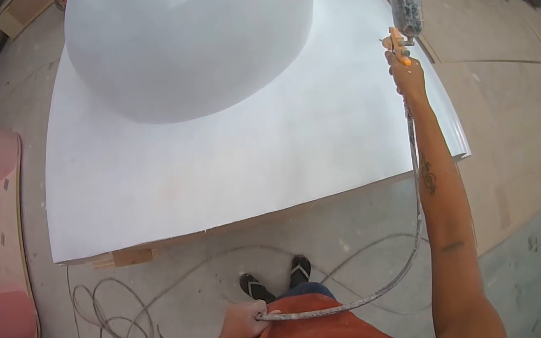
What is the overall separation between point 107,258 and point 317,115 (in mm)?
842

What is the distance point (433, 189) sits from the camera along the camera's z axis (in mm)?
356

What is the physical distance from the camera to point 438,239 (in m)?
0.312

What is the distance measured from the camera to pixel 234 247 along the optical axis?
4.555ft

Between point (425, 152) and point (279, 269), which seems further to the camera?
point (279, 269)

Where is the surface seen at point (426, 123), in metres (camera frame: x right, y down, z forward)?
(0.284, -0.088, 0.395)

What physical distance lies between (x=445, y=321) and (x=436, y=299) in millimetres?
60

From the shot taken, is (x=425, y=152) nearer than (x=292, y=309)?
Yes

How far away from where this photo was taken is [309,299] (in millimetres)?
571

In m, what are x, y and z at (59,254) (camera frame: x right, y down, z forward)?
(-0.787, 0.300, 0.649)

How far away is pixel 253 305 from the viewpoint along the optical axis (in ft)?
1.525

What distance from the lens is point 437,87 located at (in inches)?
28.82

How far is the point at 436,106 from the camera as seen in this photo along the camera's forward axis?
2.324 ft

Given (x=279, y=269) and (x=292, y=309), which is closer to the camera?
(x=292, y=309)

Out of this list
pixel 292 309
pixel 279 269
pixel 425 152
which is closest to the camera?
pixel 425 152

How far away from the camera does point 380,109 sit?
668mm

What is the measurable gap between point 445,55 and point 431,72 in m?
1.350

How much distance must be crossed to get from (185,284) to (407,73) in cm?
154.7

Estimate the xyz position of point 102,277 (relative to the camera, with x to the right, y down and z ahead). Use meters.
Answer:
(-1.235, 0.765, 1.417)

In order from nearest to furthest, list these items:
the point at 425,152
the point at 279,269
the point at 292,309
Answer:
the point at 425,152 → the point at 292,309 → the point at 279,269

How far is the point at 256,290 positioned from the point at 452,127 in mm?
1266

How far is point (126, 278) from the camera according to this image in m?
1.386

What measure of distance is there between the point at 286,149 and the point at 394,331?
55.16 inches
